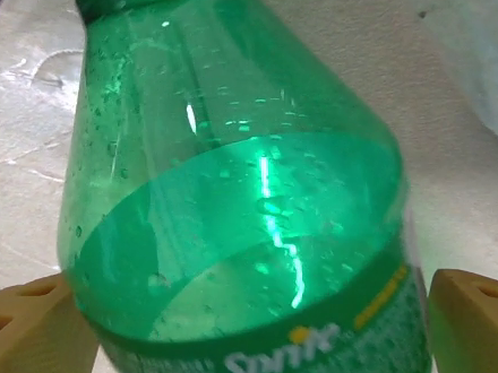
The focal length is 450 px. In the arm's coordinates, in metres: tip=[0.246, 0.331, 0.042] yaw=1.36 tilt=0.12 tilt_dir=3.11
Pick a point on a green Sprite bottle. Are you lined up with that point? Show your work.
Green Sprite bottle: pixel (232, 178)
Where the gripper would land: (269, 219)
Offset right in the picture ≈ -0.004 m
Offset up in the picture ≈ 0.037 m
Picture right, in the arm's axes = (cos(yaw), sin(yaw)) = (cos(1.36), sin(1.36)) = (0.209, 0.978)
Picture up, in the arm's axes = (-sin(yaw), cos(yaw)) = (-0.978, 0.209)
Move = offset right · picture right + offset up · picture up = -0.004 · (0.209, 0.978) + 0.037 · (-0.978, 0.209) = (-0.037, 0.004) m
New position = tip + move = (0.246, 0.331) + (-0.037, 0.004) = (0.209, 0.335) m
Length of the move = √((-0.037)² + 0.004²) = 0.037 m
Lined up (within 0.02 m)? 0.037 ≥ 0.02, so no
